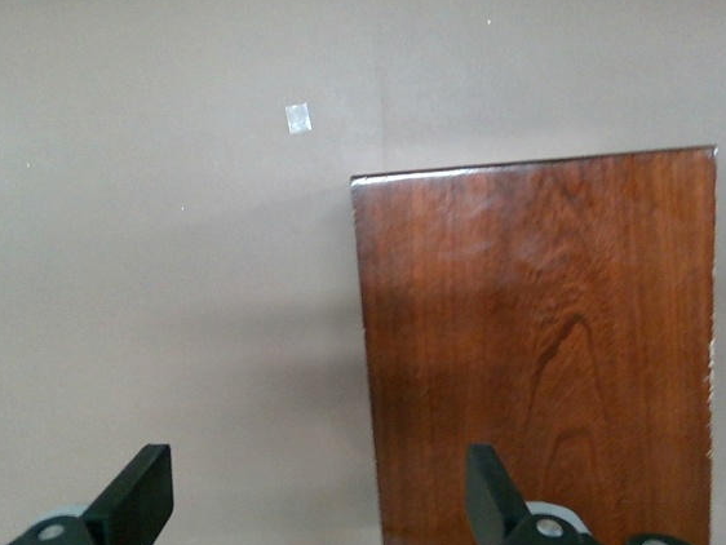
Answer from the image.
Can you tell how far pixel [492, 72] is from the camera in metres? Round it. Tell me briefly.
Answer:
Roughly 0.54 m from the viewpoint.
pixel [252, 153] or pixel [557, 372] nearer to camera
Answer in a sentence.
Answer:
Pixel [557, 372] is nearer the lens.
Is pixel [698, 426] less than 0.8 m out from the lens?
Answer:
Yes.
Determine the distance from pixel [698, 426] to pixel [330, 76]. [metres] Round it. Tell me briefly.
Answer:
Just about 0.47 m.
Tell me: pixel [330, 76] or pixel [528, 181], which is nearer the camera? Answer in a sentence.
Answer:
Pixel [528, 181] sits closer.
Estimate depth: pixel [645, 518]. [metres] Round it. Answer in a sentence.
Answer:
That's 0.39 m.
